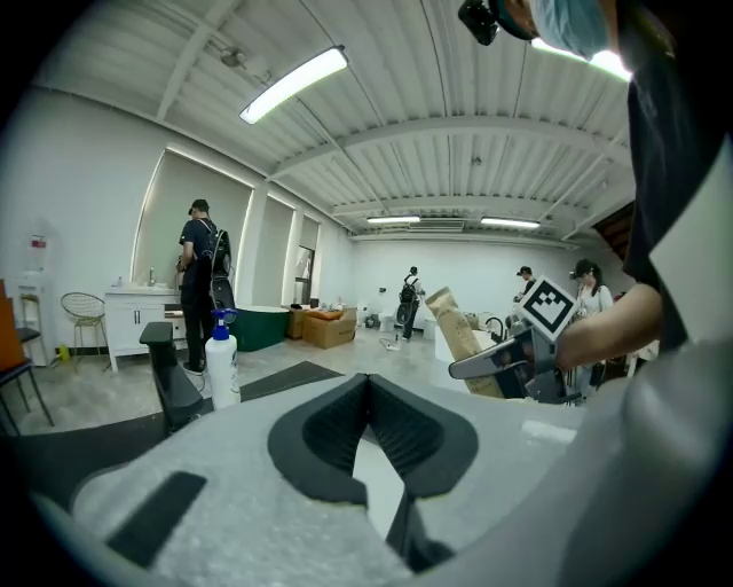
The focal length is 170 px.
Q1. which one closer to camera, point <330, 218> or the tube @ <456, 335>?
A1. The tube @ <456, 335>.

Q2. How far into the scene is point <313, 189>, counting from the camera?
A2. It's roughly 328.8 cm from the lens.

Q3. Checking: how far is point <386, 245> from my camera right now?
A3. Depth: 483.9 cm.

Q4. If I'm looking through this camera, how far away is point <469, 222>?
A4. Maybe 374.9 cm.

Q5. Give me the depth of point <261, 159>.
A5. About 219.5 cm.

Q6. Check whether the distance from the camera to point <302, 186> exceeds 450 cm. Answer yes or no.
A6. no

